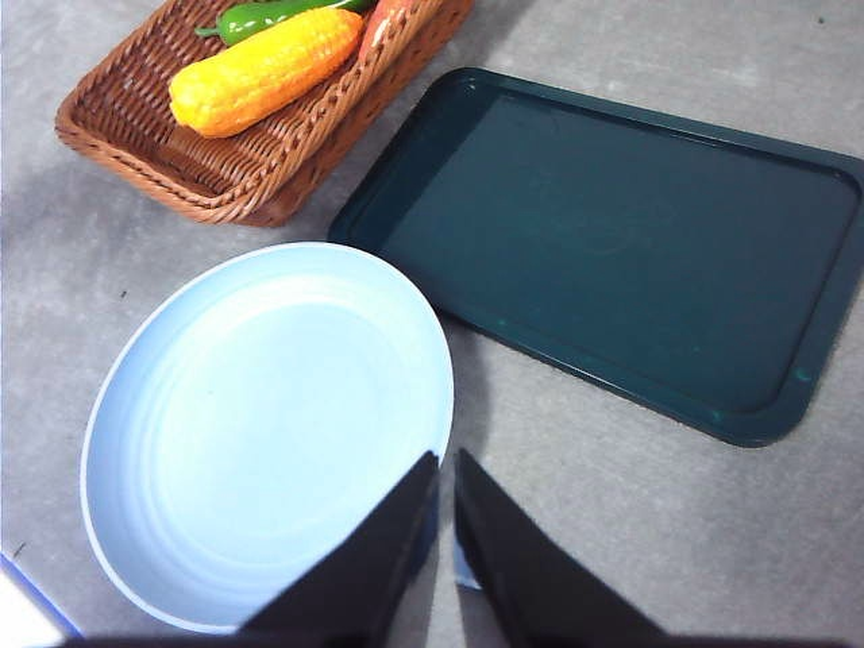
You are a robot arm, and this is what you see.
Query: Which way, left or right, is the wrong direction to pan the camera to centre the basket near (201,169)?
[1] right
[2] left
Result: 1
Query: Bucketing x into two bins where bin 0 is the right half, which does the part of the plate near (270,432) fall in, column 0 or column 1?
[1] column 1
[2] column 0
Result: 1
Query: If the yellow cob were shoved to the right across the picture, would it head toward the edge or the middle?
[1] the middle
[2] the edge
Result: 1
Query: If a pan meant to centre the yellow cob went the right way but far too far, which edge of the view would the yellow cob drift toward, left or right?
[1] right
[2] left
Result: 1
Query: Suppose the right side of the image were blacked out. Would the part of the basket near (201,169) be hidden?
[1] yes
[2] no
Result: 2
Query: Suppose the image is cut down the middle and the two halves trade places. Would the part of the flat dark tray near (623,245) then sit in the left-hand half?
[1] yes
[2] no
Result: 1
